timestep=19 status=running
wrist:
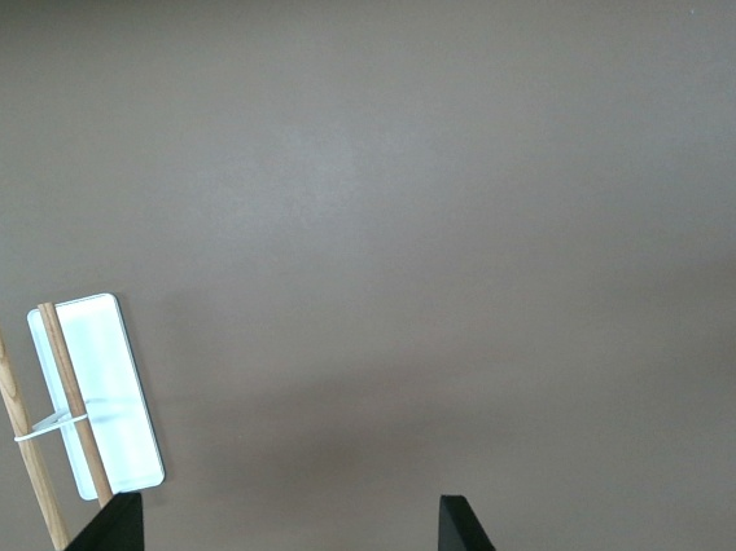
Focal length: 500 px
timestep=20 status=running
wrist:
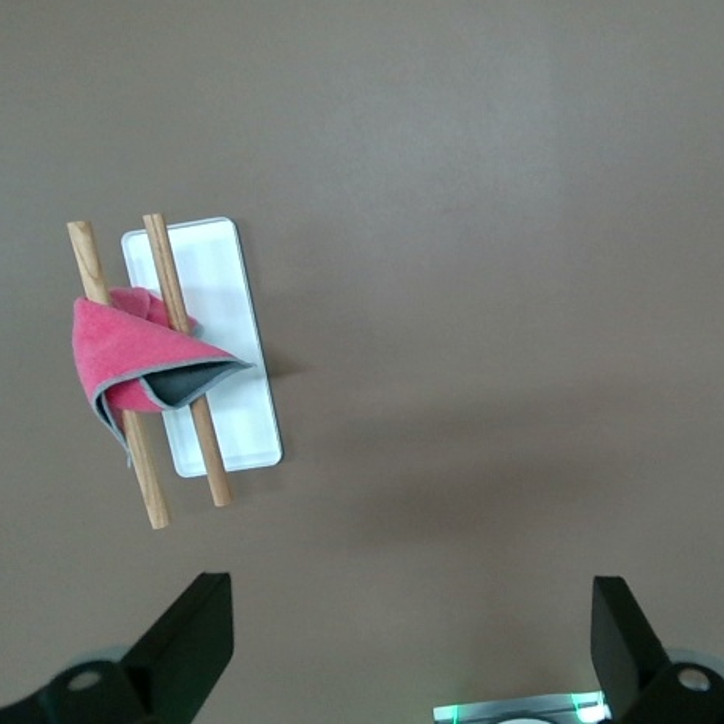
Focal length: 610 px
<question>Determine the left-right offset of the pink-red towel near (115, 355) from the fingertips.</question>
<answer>That's 9.3 inches to the left.</answer>
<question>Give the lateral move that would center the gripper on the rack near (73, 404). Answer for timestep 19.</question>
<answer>About 9.3 inches to the left, I think.</answer>
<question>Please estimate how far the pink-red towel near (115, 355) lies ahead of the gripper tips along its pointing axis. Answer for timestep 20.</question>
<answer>About 11.0 inches along the axis.</answer>
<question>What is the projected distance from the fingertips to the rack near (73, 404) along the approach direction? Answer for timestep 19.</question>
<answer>Approximately 12.6 inches.</answer>
